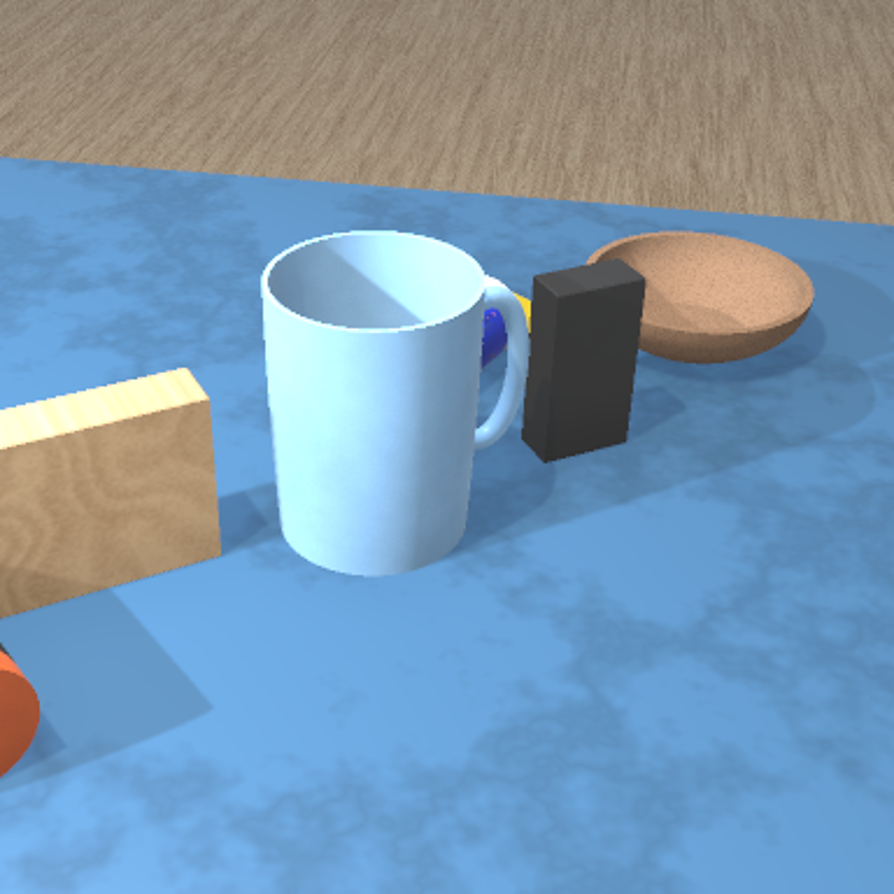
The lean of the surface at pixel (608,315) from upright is 0 degrees.
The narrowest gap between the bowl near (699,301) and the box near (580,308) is 47 mm.
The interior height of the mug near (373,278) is 120 mm.
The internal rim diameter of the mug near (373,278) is 90 mm.
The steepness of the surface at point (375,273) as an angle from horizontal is 90 degrees.
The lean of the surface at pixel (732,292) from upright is 52 degrees.
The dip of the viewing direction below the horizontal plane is 34 degrees.
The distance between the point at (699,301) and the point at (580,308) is 204 mm.
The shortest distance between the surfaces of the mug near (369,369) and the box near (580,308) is 17 mm.
